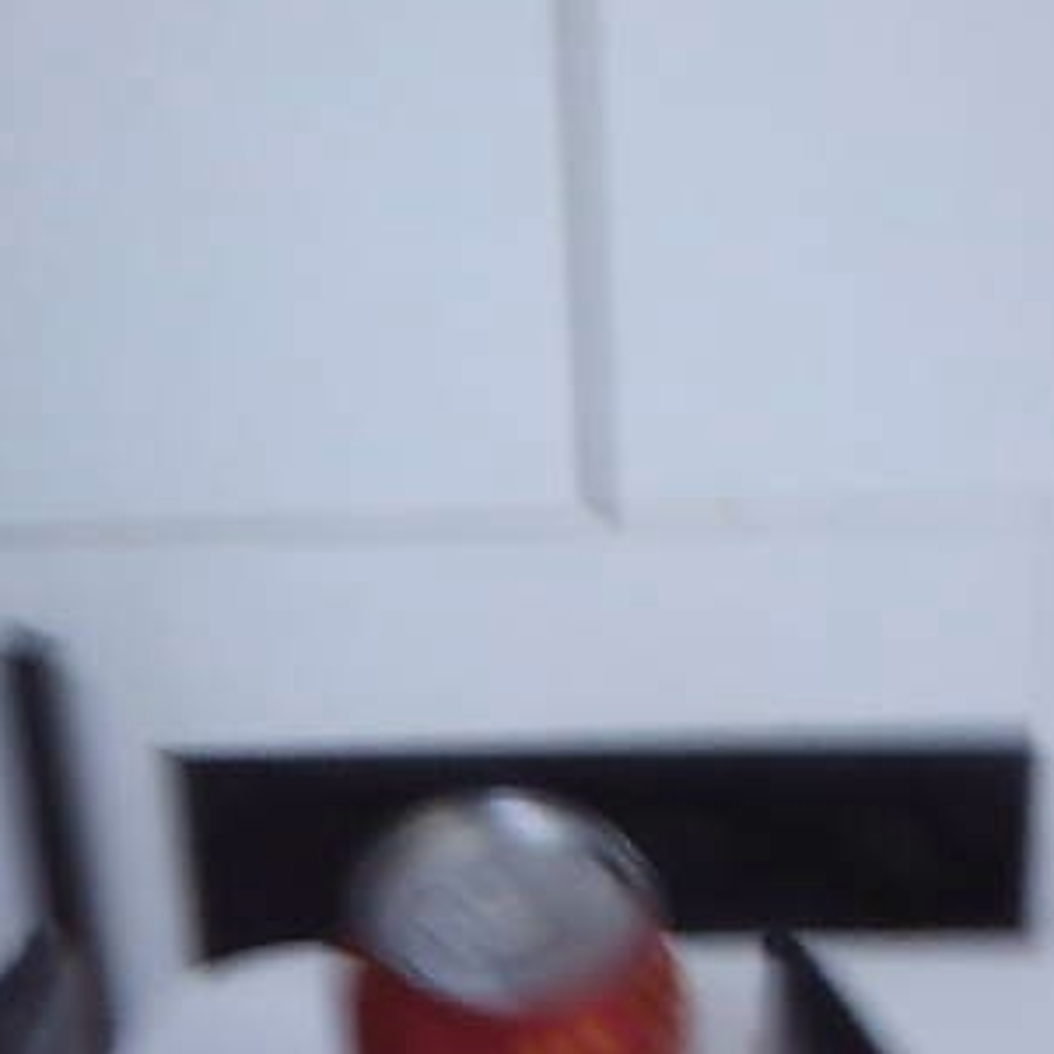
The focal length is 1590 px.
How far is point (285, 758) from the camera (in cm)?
47.0
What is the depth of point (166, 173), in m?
0.409
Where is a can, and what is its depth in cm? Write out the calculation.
Position in the image: (519, 1027)
Opposite edges: (348, 994), (684, 994)
Apparent size = 684 - 348 = 336 px
Physical size ~ 6.0 cm
Depth = focal length * physical size / apparent size = 1590 * 6.0 / 336 = 28.4 cm
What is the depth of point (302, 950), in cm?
49.3
